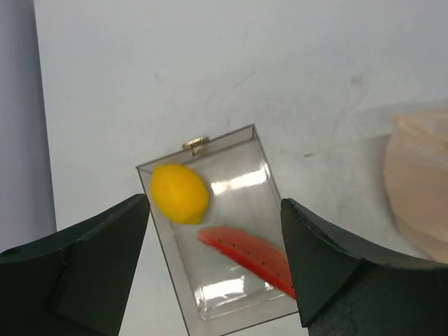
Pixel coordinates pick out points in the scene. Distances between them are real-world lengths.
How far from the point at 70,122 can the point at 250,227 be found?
0.325 meters

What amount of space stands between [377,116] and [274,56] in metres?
0.172

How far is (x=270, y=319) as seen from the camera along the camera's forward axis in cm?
37.0

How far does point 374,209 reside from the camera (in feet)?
1.222

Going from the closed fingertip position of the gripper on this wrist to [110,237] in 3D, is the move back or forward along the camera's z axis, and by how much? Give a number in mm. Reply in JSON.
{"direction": "back", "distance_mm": 48}

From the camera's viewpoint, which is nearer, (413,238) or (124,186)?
(413,238)

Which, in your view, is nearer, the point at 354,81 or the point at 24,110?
the point at 354,81

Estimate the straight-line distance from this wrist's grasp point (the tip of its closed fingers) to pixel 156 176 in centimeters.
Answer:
21.7

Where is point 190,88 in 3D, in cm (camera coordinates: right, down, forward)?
(-4.9, -12.6, 41.9)

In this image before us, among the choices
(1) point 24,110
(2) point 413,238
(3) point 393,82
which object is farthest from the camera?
(1) point 24,110

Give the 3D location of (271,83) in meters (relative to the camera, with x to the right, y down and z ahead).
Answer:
(0.072, -0.130, 0.407)

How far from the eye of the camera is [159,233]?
0.399m

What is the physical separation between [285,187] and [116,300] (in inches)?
12.26

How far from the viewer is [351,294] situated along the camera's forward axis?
67 millimetres

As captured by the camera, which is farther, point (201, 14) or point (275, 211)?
point (201, 14)

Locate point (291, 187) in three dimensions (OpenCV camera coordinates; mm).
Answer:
(96, 23, 388)

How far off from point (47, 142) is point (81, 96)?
9.4 cm

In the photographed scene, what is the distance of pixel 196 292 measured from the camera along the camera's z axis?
384 mm

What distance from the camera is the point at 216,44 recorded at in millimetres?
423

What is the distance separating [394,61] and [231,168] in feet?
0.919

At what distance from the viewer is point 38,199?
0.425 m

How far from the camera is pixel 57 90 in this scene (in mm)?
444

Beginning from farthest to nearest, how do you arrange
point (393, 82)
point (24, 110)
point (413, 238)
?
1. point (24, 110)
2. point (393, 82)
3. point (413, 238)

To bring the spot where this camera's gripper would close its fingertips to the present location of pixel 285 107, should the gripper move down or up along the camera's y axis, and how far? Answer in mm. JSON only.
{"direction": "up", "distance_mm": 110}

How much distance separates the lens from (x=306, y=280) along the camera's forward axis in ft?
0.334

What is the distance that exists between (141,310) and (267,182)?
25.6 cm

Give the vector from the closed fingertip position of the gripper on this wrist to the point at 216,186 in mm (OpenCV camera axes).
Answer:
(-5, 5, 249)
